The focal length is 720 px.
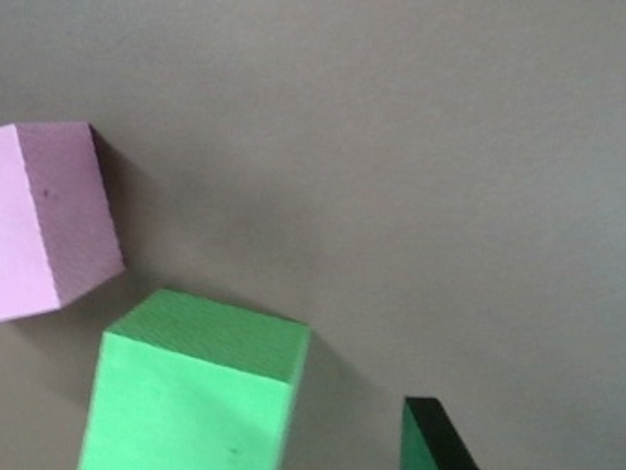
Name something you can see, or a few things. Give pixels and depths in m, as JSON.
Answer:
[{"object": "green block", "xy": [190, 421], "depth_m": 0.222}]

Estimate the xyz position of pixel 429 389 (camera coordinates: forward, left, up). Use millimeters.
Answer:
(275, -42, -56)

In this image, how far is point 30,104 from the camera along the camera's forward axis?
27.3 cm

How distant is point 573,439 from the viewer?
27.3cm

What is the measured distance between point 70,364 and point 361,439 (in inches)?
4.72

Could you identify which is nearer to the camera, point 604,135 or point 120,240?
point 604,135

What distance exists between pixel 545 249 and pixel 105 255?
0.16 m

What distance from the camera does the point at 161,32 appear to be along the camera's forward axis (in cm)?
26.2

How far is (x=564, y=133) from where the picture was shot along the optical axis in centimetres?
25.4

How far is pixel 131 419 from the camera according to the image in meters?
0.22

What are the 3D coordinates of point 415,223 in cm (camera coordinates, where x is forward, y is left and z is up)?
(26.5, -3.6, 0.4)

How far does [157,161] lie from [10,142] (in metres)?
0.07

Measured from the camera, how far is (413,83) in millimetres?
256

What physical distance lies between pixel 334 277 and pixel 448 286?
0.135 feet

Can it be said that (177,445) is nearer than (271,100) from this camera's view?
Yes

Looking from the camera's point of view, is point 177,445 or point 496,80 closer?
point 177,445

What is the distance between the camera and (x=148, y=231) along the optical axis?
276mm

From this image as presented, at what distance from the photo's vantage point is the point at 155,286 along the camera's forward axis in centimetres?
28.0
